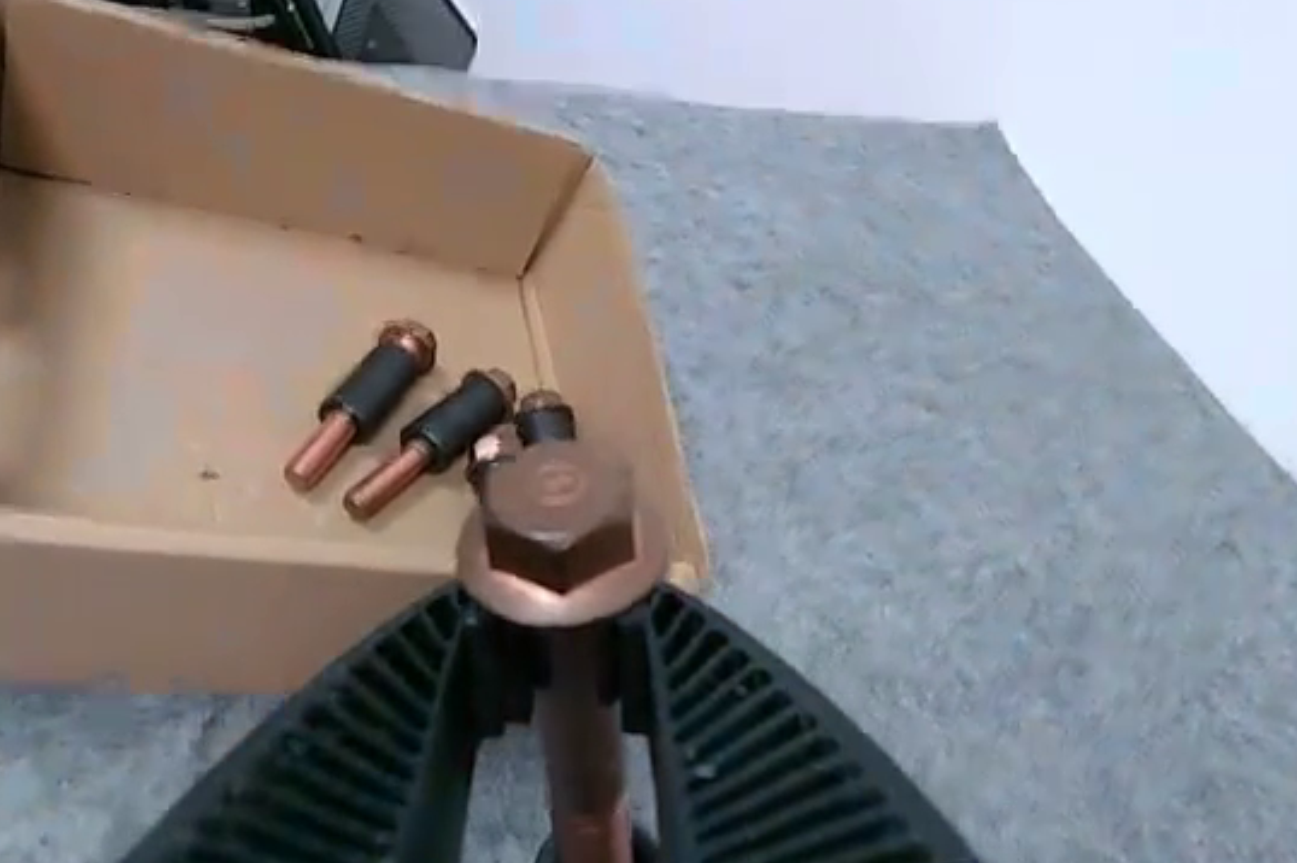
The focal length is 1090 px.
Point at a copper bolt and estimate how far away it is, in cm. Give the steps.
Pixel: (403, 471)
Opposite edges: (347, 513), (431, 448)
Span in the image = sqrt((431 - 347)**2 + (513 - 448)**2) = 106 px
Physical span ~ 3.4 cm
Depth = focal length * physical span / span in the image = 1090 * 3.4 / 106 = 35.0 cm
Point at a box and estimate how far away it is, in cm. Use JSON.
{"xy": [184, 220], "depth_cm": 40.1}
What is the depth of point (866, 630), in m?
0.379
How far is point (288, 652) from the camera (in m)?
0.281
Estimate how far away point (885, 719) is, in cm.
35.4
